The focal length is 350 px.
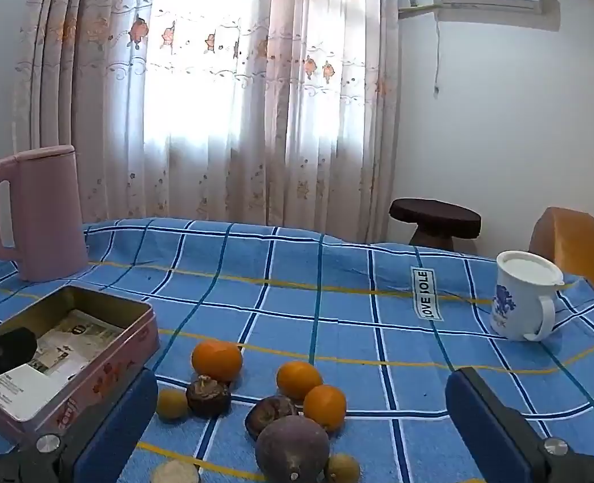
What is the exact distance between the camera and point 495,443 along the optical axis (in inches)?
2.70

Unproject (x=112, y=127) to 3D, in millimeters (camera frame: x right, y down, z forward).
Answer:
(-638, -407, 1051)

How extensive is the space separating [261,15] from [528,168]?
191.7cm

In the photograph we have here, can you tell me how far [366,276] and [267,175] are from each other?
3.986 ft

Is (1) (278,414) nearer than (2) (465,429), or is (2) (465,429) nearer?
(2) (465,429)

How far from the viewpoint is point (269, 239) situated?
54.7 cm

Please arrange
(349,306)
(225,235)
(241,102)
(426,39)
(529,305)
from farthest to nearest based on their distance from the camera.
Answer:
(426,39) → (241,102) → (225,235) → (349,306) → (529,305)

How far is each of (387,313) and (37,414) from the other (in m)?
0.41

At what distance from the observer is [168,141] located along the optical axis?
50.12 inches

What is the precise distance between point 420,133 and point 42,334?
2.60m

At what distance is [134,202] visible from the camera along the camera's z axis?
3.831ft

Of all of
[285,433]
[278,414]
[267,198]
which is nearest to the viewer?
[285,433]

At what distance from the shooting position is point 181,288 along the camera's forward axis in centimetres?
48.5

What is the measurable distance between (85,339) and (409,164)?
2538 millimetres

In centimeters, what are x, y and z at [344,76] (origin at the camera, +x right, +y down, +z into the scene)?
(29.2, -102.7, 198.8)

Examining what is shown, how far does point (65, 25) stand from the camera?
0.78 metres

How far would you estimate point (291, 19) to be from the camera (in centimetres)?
148.9

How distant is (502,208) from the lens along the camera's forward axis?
2.15m

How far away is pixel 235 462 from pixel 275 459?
0.176 feet

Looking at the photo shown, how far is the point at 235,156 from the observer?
5.084ft

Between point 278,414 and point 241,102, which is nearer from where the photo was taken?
point 278,414

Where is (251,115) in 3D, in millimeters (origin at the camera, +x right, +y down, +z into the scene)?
(-202, -564, 1483)

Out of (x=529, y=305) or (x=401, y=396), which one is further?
(x=529, y=305)
